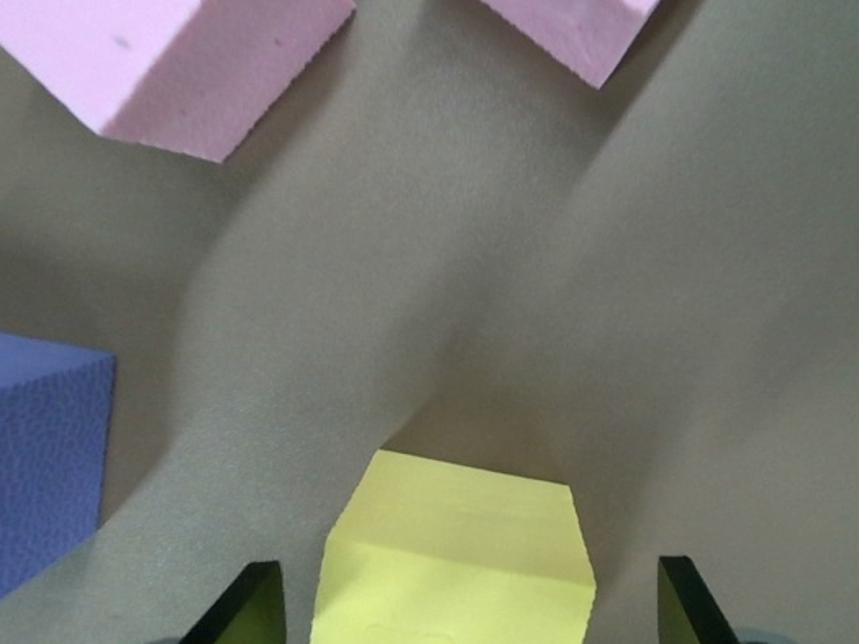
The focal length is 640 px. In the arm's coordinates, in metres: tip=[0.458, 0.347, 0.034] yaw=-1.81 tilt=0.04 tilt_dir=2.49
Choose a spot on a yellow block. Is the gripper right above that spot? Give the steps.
Yellow block: pixel (454, 600)
Where the gripper would land: (471, 569)
Gap right in the picture ≈ -0.002 m
Gap up in the picture ≈ 0.007 m (as if seen from straight overhead; perspective puts the point's pixel below the landing spot)
Picture right, in the arm's axes = (cos(yaw), sin(yaw)) = (cos(-1.81), sin(-1.81)) = (-0.237, -0.972)
Picture up, in the arm's axes = (-sin(yaw), cos(yaw)) = (0.972, -0.237)
Move = gap right × picture right + gap up × picture up = -0.002 × (-0.237, -0.972) + 0.007 × (0.972, -0.237) = (0.007, 0.000) m
New position = tip + move = (0.458, 0.347) + (0.007, 0.000) = (0.465, 0.347) m
Length of the move = √(0.007² + 0.000²) = 0.007 m
Lined up (within 0.02 m)? 0.007 < 0.02, so yes
